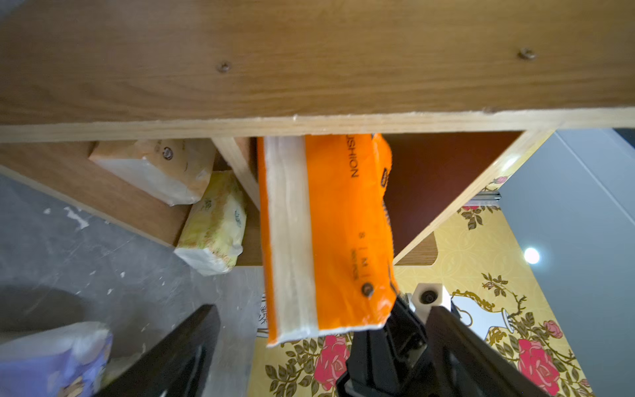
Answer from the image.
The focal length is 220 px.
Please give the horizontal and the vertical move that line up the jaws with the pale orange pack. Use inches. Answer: right: 0.1, up: 0.9
